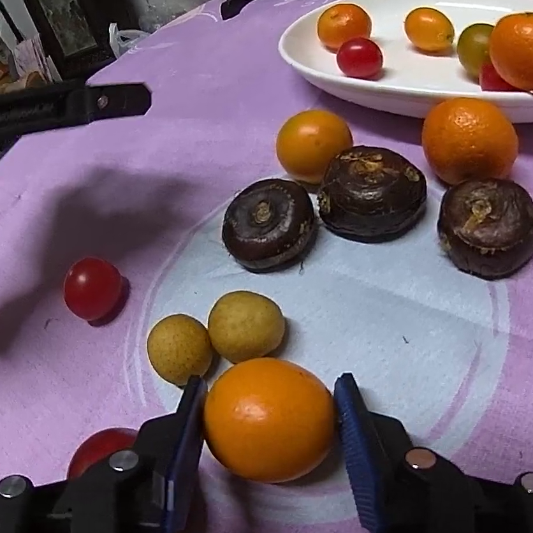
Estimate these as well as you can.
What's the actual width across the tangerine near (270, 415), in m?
~0.036 metres
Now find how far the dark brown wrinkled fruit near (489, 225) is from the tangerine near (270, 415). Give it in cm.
~9.9 centimetres
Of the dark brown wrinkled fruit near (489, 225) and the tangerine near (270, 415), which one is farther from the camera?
the dark brown wrinkled fruit
